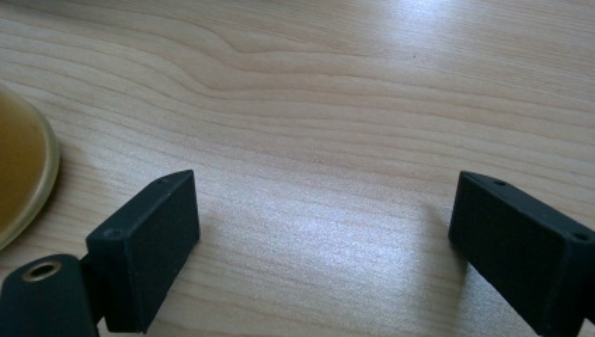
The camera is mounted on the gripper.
### Between pixel (39, 209) and the amber cup at (21, 169), what's the distance?
1.9 centimeters

### What distance is the amber cup at (21, 169) from the camera at?
12.8 centimeters

### Give an estimate of the distance between pixel (441, 264) and pixel (421, 302).
1.9 centimeters

### What's the camera's distance to pixel (406, 304)?
12.5 centimeters

### Estimate the real-world distance between pixel (73, 252) and pixel (480, 315).
17.4 centimeters

### the depth at pixel (421, 302)?
12.5 centimeters

### the camera and pixel (441, 264) less than 6 centimeters apart? (yes/no)
no

